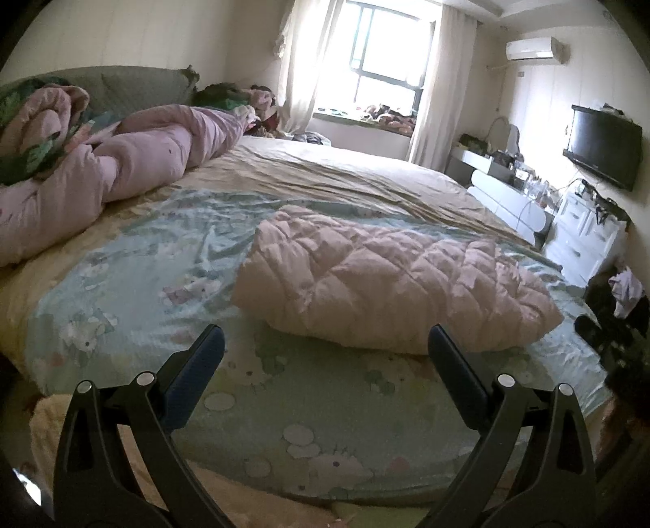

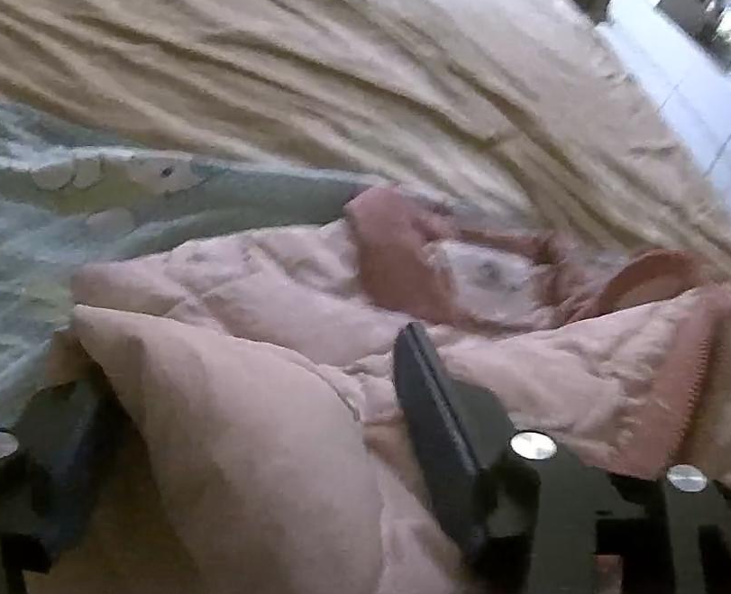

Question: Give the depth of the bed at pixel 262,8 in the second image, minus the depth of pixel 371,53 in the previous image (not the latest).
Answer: -200.1 centimeters

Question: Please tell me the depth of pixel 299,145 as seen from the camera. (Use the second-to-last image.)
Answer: 161.0 centimeters

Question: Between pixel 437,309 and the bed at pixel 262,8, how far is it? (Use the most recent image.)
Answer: 44.5 centimeters

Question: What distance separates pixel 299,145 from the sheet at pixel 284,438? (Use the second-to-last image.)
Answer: 171.2 centimeters

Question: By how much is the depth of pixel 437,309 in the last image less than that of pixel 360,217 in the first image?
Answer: 37.4 centimeters

